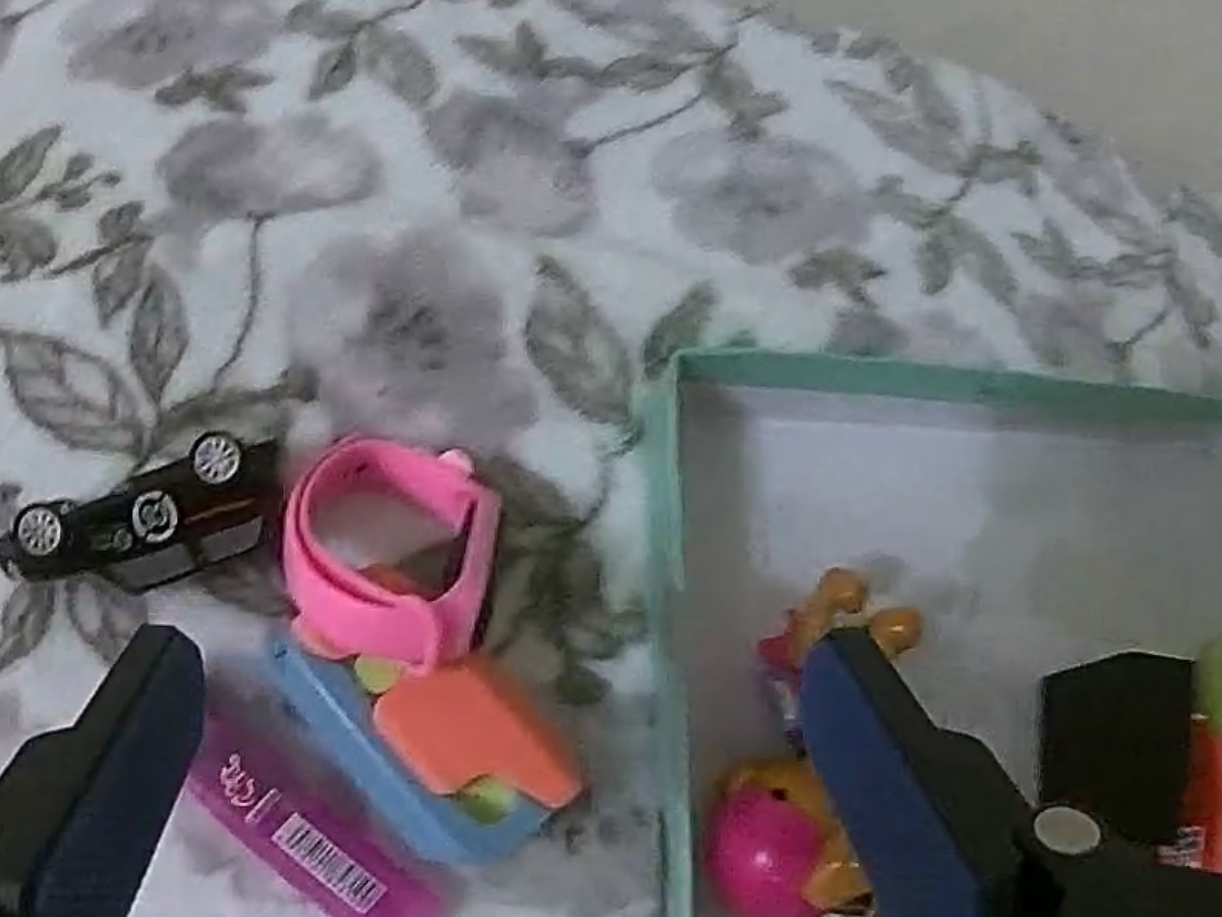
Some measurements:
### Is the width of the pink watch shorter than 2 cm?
No.

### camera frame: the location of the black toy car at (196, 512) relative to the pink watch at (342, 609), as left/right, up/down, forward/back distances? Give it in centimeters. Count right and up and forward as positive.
(-3.5, +1.8, +1.4)

